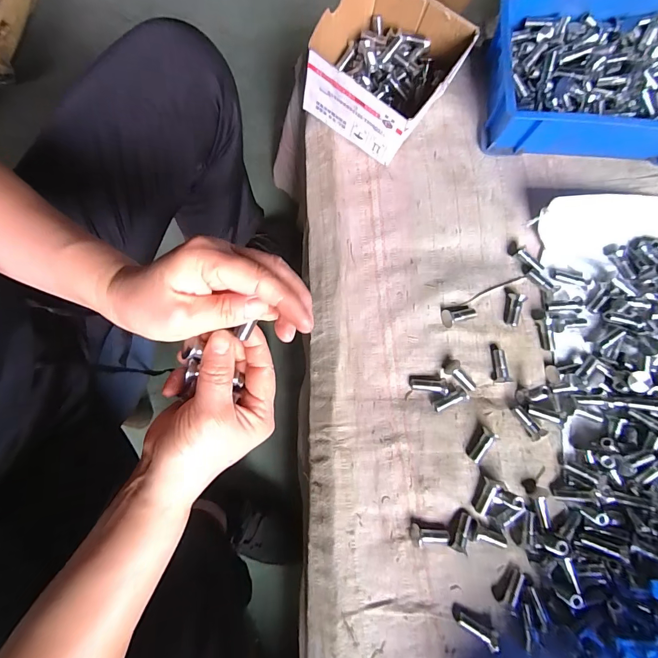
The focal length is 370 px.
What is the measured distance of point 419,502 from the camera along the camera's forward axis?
15.48 inches

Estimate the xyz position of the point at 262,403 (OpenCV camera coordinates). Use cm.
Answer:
(-4.7, 5.0, 25.8)

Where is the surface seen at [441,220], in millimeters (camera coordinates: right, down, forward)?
(131, -130, 447)

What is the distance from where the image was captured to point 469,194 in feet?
1.489

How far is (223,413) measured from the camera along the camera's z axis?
23.5 cm

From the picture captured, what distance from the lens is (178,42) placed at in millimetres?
325

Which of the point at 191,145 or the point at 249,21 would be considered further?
the point at 249,21

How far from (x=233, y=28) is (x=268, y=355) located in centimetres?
94.8

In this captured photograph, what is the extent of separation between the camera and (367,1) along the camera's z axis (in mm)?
411

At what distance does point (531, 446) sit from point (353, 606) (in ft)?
0.775

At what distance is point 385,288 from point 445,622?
1.067 feet

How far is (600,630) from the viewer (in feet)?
1.265

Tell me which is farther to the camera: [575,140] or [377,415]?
[575,140]

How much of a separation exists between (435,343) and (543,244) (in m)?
0.183

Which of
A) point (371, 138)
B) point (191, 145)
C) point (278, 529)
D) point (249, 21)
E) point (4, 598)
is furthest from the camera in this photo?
point (249, 21)

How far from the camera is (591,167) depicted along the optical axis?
0.475 m

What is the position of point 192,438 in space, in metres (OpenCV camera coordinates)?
(-0.083, 0.065, 0.225)

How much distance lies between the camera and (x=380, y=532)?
1.272ft

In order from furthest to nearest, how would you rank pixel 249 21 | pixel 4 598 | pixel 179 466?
pixel 249 21 > pixel 4 598 > pixel 179 466

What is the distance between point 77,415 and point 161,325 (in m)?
0.268

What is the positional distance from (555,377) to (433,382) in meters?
0.133

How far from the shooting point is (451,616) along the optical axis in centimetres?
38.3

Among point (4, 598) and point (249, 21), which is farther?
point (249, 21)
